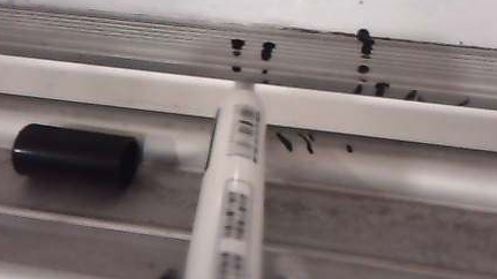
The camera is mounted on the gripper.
Q: To blur out the part of the tray near (469, 191) for privacy, which half of the image can stay sharp, right or left?
A: left
Q: To reach the tray near (469, 191) from the image centre, should the gripper move away from or towards the image's left edge?
A: away from
